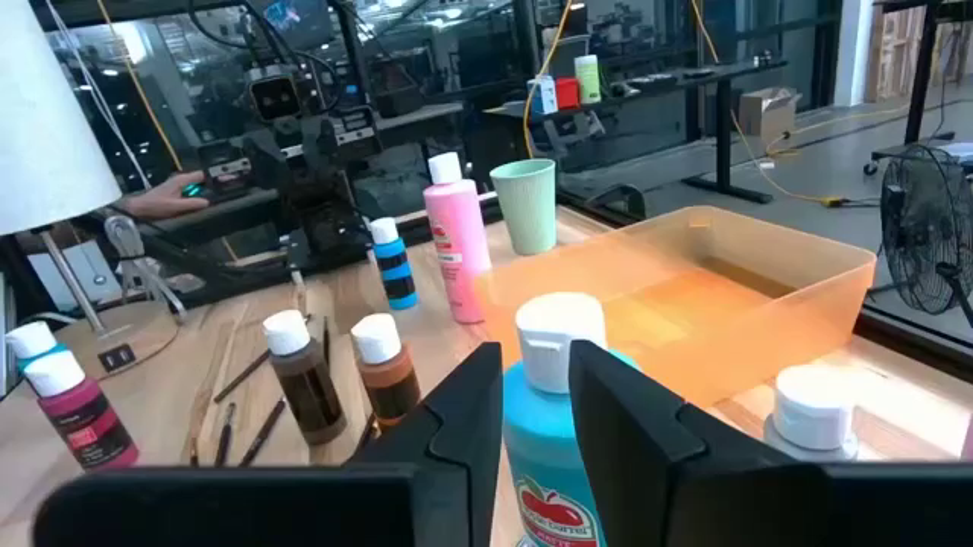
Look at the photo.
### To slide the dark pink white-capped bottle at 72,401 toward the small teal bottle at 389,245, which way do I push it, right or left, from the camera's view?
right

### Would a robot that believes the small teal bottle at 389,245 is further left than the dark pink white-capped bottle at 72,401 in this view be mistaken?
yes

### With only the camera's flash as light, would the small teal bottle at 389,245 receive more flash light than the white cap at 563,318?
no

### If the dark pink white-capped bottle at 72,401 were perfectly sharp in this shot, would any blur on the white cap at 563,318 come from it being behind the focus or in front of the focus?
in front of the focus

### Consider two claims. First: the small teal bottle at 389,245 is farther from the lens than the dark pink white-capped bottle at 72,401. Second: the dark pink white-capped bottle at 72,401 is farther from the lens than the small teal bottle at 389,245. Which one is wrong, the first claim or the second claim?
the second claim

